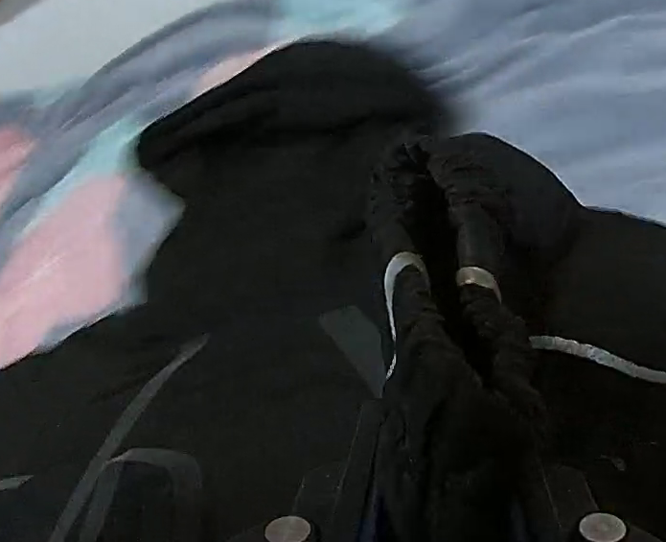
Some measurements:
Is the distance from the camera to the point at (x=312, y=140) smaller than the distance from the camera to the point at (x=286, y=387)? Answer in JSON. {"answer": false}
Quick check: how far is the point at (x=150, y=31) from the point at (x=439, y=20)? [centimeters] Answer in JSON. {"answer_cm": 44.1}
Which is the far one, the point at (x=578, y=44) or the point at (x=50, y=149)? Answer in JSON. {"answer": "point at (x=50, y=149)"}
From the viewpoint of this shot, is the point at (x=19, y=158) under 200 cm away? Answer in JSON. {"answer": true}
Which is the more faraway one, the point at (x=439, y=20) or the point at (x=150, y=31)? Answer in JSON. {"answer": "point at (x=150, y=31)"}
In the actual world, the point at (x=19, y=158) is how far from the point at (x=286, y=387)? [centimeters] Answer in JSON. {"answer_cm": 73.9}
